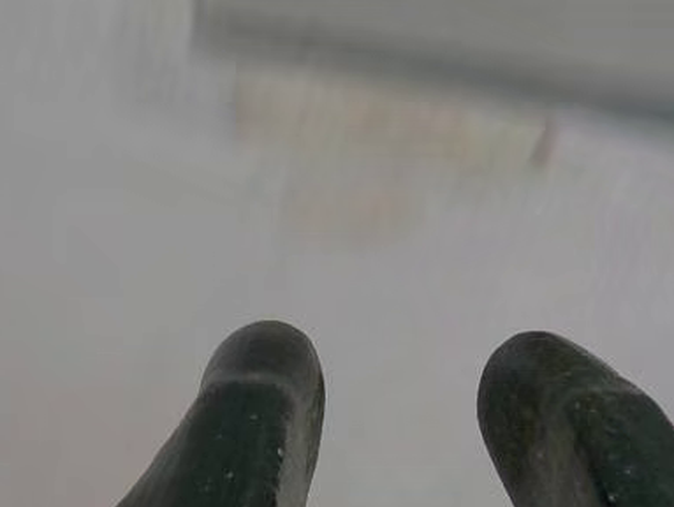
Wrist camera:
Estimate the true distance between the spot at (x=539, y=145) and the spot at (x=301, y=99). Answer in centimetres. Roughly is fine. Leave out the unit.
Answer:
6
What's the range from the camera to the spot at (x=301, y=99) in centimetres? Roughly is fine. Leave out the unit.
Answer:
18
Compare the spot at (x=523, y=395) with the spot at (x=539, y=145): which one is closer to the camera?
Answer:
spot at (x=523, y=395)
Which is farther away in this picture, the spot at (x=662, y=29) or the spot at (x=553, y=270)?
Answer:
spot at (x=553, y=270)
